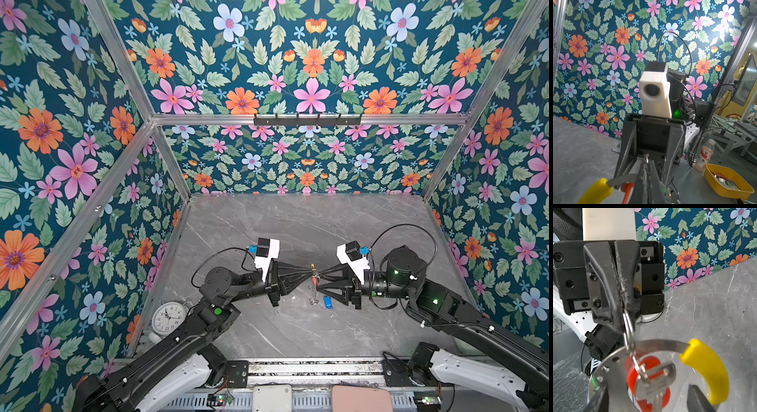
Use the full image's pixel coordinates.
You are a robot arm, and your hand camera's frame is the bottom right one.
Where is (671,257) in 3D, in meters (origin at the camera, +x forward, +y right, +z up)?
(0.724, 0.074, 0.222)

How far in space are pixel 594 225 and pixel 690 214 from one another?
612 mm

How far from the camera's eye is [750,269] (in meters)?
0.676

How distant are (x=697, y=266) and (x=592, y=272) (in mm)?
717

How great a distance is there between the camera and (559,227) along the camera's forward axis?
0.186 metres

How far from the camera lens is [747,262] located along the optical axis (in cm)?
71.7

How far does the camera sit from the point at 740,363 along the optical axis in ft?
1.394

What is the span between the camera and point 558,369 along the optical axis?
0.558m

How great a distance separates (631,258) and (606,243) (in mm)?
28

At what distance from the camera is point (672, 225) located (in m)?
0.648

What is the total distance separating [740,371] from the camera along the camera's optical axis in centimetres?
41.4

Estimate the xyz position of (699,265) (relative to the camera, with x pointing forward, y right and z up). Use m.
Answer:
(0.777, 0.208, 0.201)

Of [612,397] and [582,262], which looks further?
[582,262]

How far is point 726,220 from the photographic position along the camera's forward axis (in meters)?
0.690

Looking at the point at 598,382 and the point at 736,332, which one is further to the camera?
the point at 736,332

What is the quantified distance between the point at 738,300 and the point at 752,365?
9.00 inches

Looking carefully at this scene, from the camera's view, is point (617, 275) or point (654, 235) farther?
point (654, 235)
